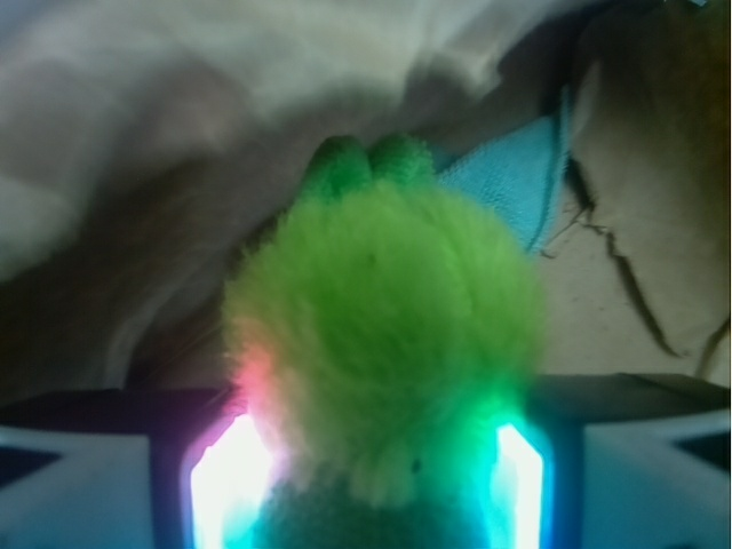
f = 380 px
Distance of the light teal cloth from the lens? Don't guess: give "none" if it isn't shown.
=> 137 mm
